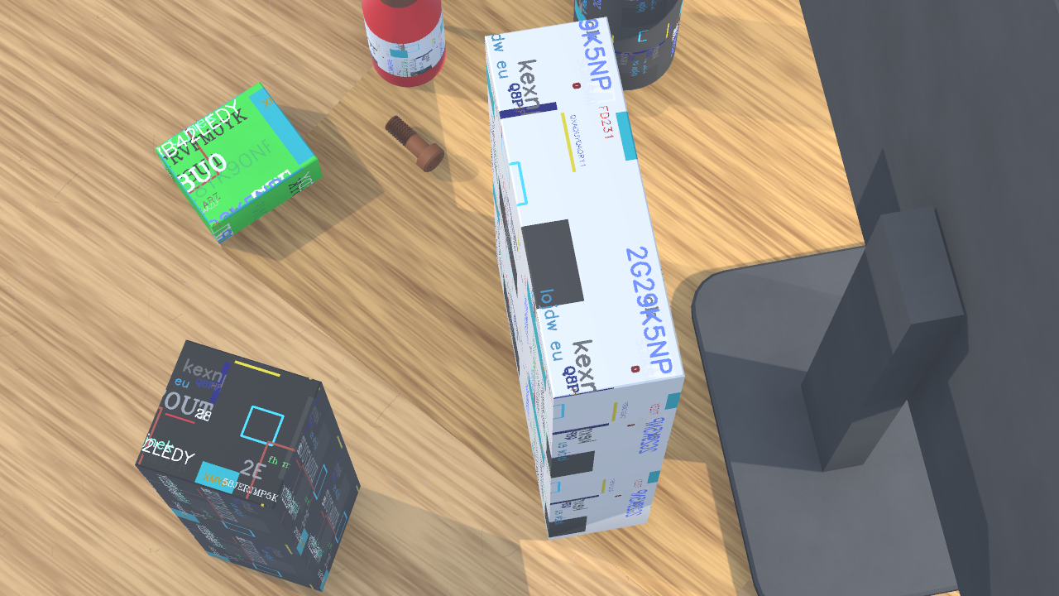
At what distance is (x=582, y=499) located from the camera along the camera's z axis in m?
0.988

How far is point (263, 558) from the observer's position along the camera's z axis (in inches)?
39.94

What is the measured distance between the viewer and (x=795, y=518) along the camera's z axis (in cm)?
106.7

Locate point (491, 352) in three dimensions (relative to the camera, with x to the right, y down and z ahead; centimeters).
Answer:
(-2.3, 3.3, 111.3)

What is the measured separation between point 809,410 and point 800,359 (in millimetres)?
35

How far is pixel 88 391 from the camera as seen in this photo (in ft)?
3.628

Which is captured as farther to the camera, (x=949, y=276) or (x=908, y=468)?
(x=908, y=468)

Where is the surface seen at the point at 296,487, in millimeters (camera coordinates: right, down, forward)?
(-116, 95, 902)

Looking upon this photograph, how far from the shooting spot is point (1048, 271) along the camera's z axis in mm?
709

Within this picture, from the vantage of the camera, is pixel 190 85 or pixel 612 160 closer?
pixel 612 160

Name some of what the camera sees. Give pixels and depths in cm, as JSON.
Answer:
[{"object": "bolt", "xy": [415, 144], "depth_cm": 114.5}]

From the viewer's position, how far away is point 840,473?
1076mm

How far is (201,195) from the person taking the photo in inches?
44.01

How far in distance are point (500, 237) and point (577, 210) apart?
8.23 inches

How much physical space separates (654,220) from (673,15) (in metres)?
0.131

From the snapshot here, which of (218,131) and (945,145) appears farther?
(218,131)

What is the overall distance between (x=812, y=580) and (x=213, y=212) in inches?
16.76

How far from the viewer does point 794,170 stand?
115.4 centimetres
